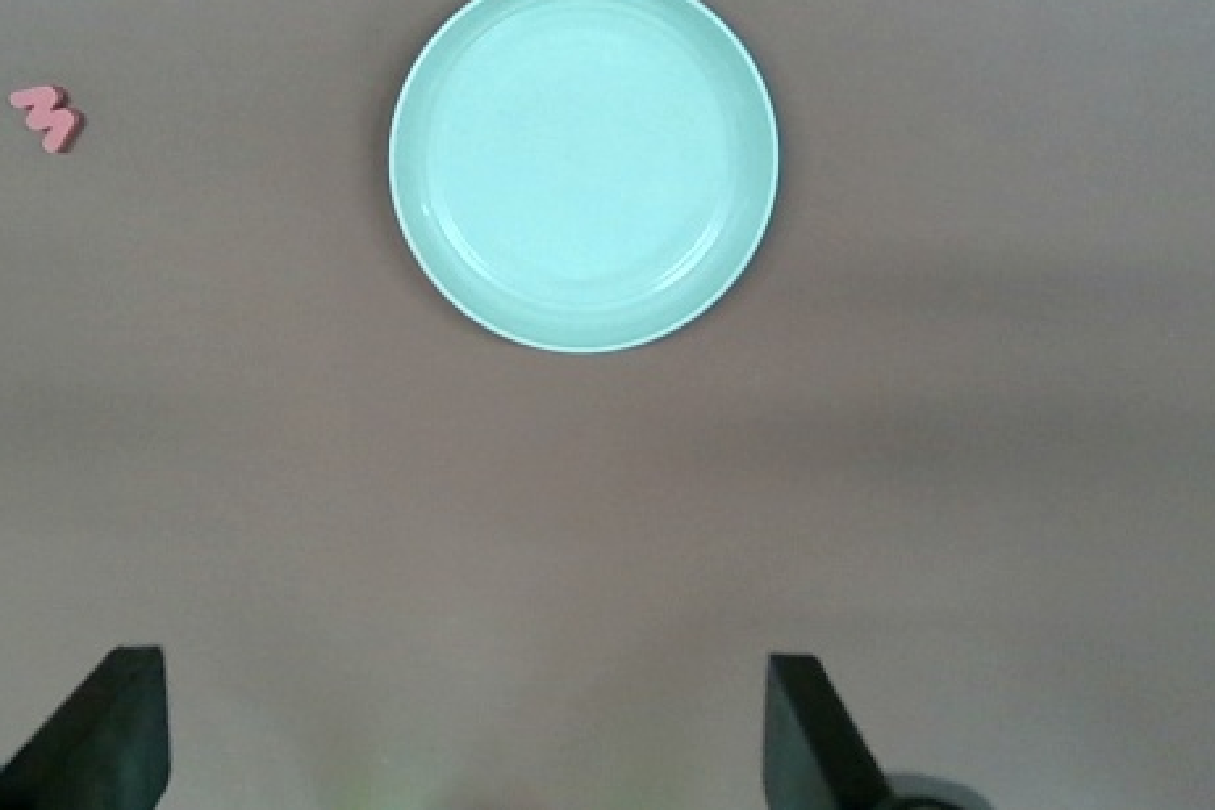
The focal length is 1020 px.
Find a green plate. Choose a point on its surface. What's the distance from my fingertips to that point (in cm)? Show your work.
Where the fingertips would meet: pixel (476, 677), depth: about 16.4 cm
Green plate: pixel (587, 159), depth: about 53.8 cm
Forward = object depth - fingertip depth = 53.8 - 16.4 = 37.4 cm
Right of the fingertips: about 3.4 cm
Down from the fingertips: about -13.7 cm
Straight-line distance = sqrt(forward^2 + right^2 + down^2) = sqrt(37.4^2 + 3.4^2 + (-13.7)^2) = 40.0 cm
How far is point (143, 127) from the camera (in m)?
0.543
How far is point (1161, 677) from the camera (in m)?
0.625
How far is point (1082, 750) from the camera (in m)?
0.641
